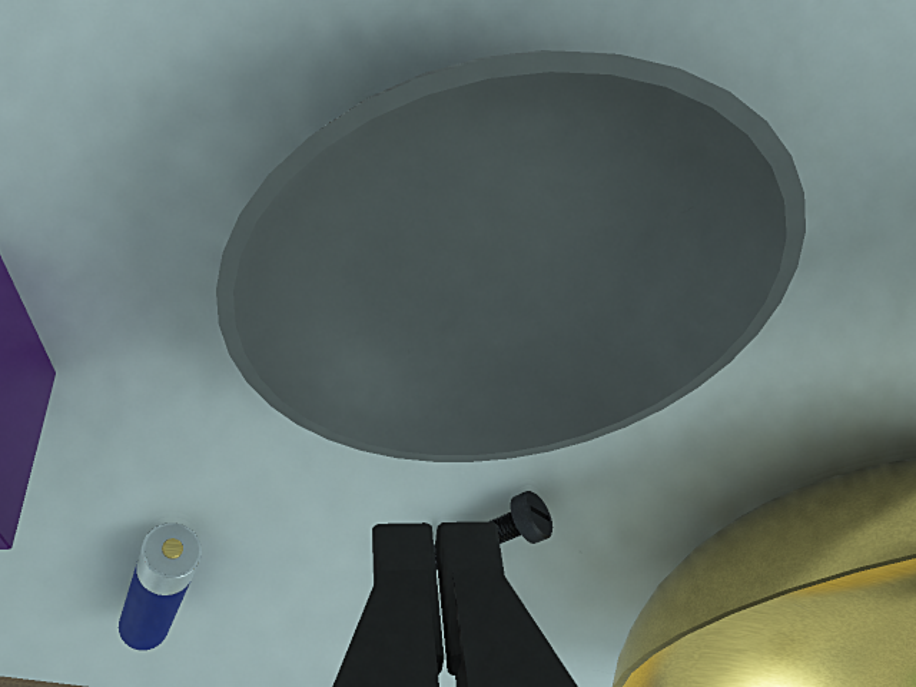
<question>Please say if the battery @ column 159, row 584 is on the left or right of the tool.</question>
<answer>Going by the photo, left.</answer>
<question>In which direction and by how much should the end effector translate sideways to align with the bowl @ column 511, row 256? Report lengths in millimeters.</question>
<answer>About 19 millimeters to the right, I think.</answer>
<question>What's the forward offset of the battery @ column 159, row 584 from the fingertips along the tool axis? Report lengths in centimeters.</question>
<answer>About 4.2 centimeters along the axis.</answer>
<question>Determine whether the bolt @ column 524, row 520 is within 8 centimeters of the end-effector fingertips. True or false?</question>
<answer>False.</answer>
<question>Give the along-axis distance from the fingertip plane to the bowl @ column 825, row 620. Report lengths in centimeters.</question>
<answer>5.9 centimeters along the approach axis.</answer>
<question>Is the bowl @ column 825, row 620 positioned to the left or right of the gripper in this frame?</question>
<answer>Right, I think.</answer>
